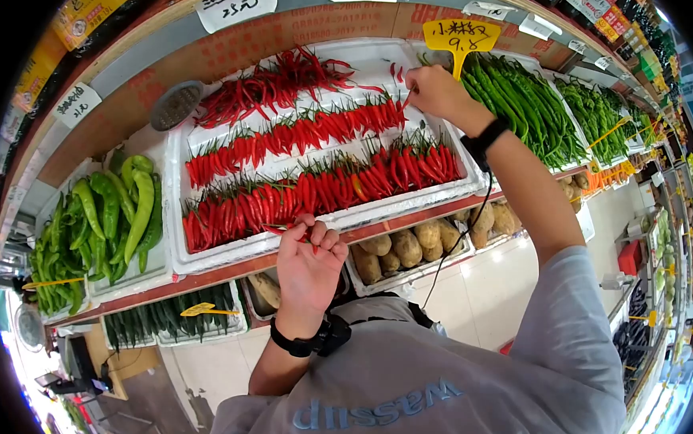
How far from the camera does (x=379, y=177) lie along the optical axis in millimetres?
419

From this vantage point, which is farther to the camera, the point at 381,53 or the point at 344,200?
the point at 381,53

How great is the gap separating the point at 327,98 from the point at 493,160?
367 mm

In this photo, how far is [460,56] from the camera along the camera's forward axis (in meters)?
0.286

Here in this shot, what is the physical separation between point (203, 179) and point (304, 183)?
0.220 m

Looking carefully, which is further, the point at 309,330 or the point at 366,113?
the point at 366,113

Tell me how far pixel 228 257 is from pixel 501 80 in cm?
70.9

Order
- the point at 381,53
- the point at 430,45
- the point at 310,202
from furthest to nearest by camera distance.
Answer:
the point at 381,53 > the point at 310,202 > the point at 430,45

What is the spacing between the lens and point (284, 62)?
45.9 centimetres

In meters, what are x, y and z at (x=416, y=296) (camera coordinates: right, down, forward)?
(0.347, 0.393, 1.132)

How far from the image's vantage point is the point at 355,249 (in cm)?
75.5

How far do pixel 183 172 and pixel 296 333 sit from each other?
1.216 ft

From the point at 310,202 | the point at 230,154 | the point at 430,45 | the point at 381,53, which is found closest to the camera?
the point at 430,45

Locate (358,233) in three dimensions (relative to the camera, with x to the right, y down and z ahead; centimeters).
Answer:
(2.1, 3.1, 45.0)

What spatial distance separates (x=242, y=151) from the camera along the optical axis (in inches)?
17.54

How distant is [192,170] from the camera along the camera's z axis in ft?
1.389

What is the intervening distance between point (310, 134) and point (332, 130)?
4.4cm

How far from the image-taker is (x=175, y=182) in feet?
1.264

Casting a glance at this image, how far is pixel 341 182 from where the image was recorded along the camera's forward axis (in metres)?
0.418

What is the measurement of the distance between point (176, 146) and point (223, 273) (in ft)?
0.919

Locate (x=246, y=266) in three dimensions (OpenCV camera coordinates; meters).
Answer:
(-0.187, 0.090, 0.424)

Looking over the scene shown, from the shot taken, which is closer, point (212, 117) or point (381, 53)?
point (212, 117)

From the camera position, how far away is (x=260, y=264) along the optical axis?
0.433 metres
